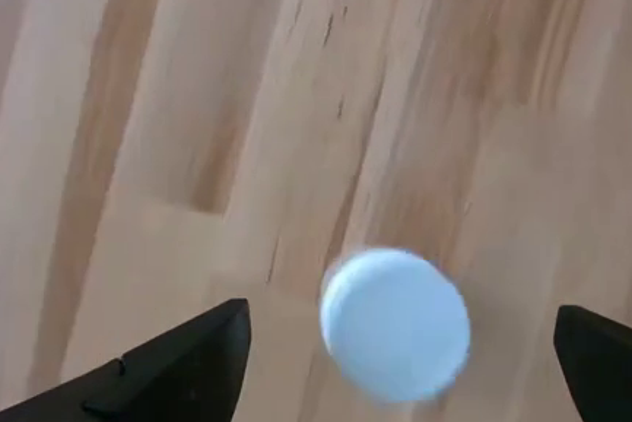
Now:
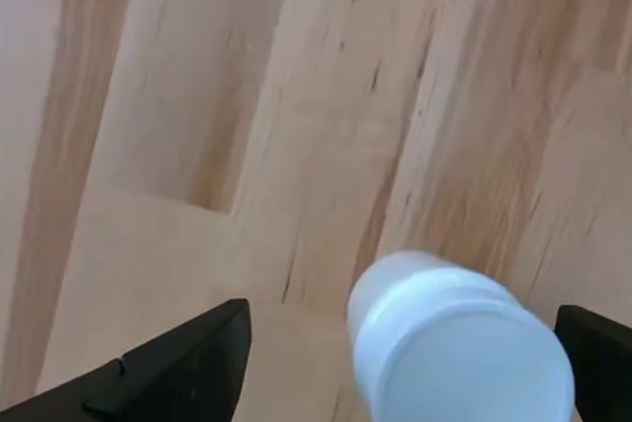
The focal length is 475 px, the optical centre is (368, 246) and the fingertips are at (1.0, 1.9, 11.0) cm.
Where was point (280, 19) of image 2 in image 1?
[267, 60]
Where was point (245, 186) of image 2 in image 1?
[238, 193]
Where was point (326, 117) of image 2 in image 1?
[303, 139]
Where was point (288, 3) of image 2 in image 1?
[273, 49]
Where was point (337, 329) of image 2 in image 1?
[311, 308]
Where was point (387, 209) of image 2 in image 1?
[351, 212]
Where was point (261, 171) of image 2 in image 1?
[251, 181]
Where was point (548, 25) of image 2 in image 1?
[475, 68]
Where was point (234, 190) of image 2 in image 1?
[228, 196]
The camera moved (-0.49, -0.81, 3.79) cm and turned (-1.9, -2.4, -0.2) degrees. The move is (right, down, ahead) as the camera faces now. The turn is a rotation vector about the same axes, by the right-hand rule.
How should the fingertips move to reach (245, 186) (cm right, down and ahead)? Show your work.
In image 1: (238, 193)
Lens distortion: small, but there's too little parallax to triangulate reliably
Depth by eye ≈ 14.4 cm
Right of the camera = (x − centre x) × depth ÷ focal length = (245 − 368) × 14.4 ÷ 475 = -3.7 cm
Down from the camera = (y − centre y) × depth ÷ focal length = (186 − 246) × 14.4 ÷ 475 = -1.8 cm
Offset = (right, down, depth) − fingertips = (-3.7, -1.8, 14.4) − (1.0, 1.9, 11.0) = (-4.7, -3.7, 3.4) cm
Would the fingertips close on that exact spot? no
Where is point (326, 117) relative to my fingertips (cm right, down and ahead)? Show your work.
In image 1: (303, 139)
Lens distortion: small
Without the rotation = (303, 139) rotated by (1.9, 2.4, 0.2) degrees = (323, 123)
Shift in y = 123 − 117 = 6 px, too small to triangulate
Depth by eye ≈ 14.4 cm
Right of the camera = (x − centre x) × depth ÷ focal length = (326 − 368) × 14.4 ÷ 475 = -1.3 cm
Down from the camera = (y − centre y) × depth ÷ focal length = (117 − 246) × 14.4 ÷ 475 = -3.9 cm
Offset = (right, down, depth) − fingertips = (-1.3, -3.9, 14.4) − (1.0, 1.9, 11.0) = (-2.3, -5.8, 3.4) cm
Would the fingertips close on that exact spot? no
